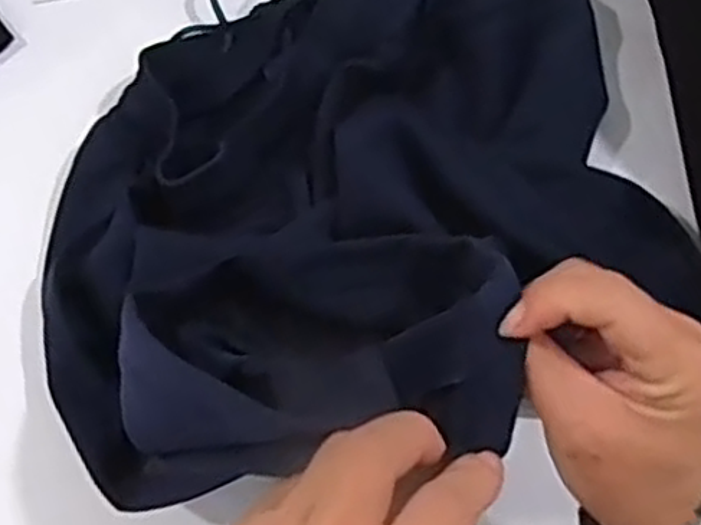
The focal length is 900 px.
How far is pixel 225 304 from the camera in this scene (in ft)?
1.494

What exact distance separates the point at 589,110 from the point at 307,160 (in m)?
0.169

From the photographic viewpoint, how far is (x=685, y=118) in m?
0.518

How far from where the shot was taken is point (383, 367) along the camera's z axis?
34.6 centimetres

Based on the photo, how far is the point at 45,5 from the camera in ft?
1.759

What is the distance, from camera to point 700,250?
516 millimetres

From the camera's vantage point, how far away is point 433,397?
1.056ft

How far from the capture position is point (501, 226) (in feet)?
1.583

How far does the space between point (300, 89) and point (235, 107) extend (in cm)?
3.8

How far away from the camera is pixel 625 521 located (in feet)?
1.117

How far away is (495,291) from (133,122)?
0.242 m

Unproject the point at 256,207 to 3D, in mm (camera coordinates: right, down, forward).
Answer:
(-51, -31, 490)

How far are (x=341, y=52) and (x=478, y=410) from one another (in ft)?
0.832

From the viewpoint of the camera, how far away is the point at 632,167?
0.548 metres

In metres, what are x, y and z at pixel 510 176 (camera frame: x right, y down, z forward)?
(0.086, -0.049, 0.497)

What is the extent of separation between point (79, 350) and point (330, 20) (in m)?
0.228

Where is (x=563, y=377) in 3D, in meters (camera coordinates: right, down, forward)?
(0.073, 0.038, 0.328)

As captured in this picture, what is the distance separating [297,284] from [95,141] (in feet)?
0.467
